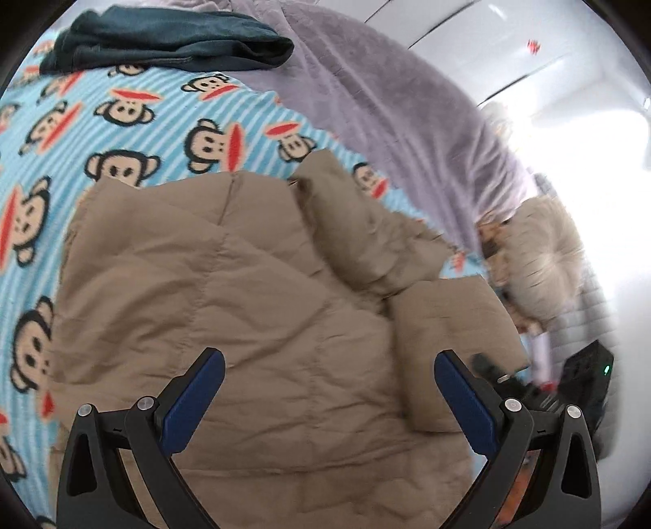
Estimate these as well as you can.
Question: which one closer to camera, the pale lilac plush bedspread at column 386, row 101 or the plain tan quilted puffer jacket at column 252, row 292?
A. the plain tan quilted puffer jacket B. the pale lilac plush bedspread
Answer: A.

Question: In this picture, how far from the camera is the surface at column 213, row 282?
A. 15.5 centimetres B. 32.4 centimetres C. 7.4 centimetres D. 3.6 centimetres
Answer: A.

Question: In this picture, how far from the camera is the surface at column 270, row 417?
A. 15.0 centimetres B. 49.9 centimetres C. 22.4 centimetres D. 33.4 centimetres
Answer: A.

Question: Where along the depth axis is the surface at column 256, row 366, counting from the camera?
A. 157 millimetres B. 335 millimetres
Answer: A.

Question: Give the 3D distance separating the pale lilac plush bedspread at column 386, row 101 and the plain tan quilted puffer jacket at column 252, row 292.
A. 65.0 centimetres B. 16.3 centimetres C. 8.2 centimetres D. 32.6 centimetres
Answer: A.

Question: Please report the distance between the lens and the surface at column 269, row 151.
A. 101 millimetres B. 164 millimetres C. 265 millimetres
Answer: C.

